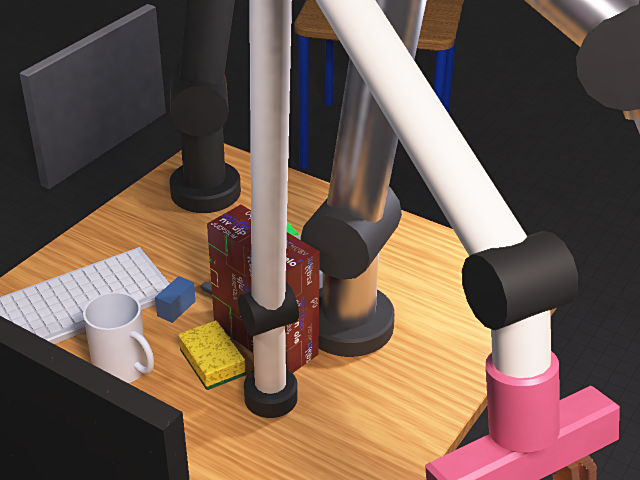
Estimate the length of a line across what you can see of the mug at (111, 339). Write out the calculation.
True size ≈ 7.5 cm
Opposite edges: (89, 345), (143, 331)
Apparent size = sqrt((143 - 89)^2 + (345 - 331)^2) = 56 px
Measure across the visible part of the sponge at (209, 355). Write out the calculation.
True size ≈ 6.6 cm
Opposite edges: (192, 367), (231, 341)
Apparent size = sqrt((231 - 192)^2 + (367 - 341)^2) = 47 px
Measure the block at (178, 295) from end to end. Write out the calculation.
True size ≈ 7.1 cm
Opposite edges: (157, 315), (193, 283)
Apparent size = sqrt((193 - 157)^2 + (315 - 283)^2) = 48 px
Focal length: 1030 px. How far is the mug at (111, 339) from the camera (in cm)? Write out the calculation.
Distance from the camera = focal length * true size / apparent size = 1030 * 7.5 / 56 = 137.9 cm
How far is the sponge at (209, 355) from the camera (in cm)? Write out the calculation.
Distance from the camera = focal length * true size / apparent size = 1030 * 6.6 / 47 = 144.6 cm
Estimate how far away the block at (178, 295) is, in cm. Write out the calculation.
Distance from the camera = focal length * true size / apparent size = 1030 * 7.1 / 48 = 152.4 cm
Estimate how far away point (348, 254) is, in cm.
137.1
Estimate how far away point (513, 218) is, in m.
0.736
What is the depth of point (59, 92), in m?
2.870
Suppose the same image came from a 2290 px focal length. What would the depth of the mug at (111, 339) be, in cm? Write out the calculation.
Distance from the camera = focal length * true size / apparent size = 2290 * 7.5 / 56 = 306.7 cm
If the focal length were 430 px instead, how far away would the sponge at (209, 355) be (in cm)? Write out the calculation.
Distance from the camera = focal length * true size / apparent size = 430 * 6.6 / 47 = 60.4 cm
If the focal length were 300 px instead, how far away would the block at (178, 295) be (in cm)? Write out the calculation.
Distance from the camera = focal length * true size / apparent size = 300 * 7.1 / 48 = 44.4 cm
